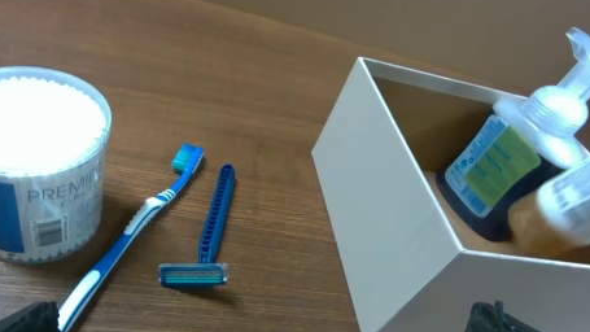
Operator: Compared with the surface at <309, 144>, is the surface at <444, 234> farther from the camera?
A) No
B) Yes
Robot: A
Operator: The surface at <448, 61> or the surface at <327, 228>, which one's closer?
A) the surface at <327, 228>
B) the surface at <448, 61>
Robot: A
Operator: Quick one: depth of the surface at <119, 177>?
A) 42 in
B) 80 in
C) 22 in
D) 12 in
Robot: D
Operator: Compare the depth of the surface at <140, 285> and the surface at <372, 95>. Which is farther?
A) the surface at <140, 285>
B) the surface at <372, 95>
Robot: B
